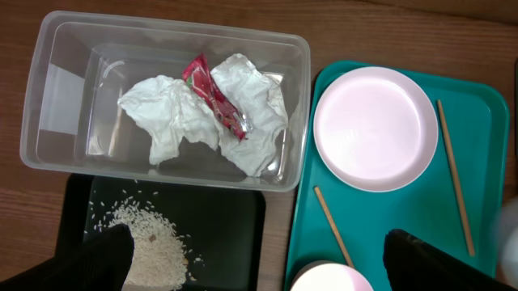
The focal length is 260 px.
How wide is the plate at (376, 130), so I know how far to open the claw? 7.4 in.
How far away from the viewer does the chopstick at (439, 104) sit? 16.2 in.
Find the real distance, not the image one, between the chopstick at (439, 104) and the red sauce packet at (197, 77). 14.8 in.
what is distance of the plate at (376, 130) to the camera 16.0 in.
